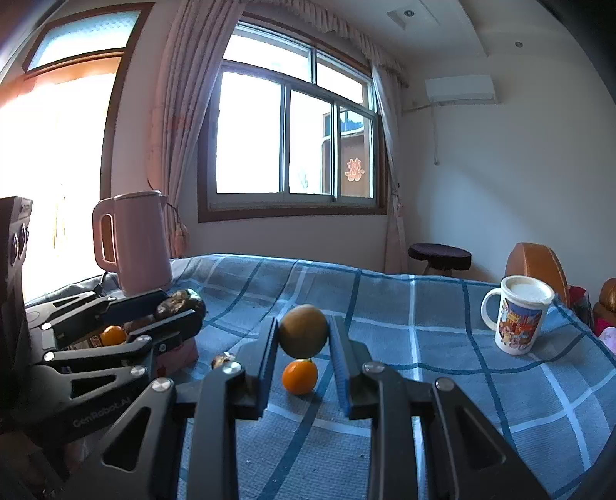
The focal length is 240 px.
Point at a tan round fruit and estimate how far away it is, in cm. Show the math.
Pixel: (302, 332)
Edges: (303, 304), (303, 359)
Size in the image = 359 - 304 = 55 px
Actual size ≈ 2.8 cm
Depth = focal length * actual size / size in the image = 240 * 2.8 / 55 = 12.2 cm
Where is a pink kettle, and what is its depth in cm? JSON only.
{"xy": [142, 264], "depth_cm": 42.2}
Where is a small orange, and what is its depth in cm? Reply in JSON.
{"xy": [300, 375], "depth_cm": 20.6}
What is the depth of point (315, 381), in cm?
21.0
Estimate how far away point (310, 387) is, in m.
0.206
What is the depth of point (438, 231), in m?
2.199
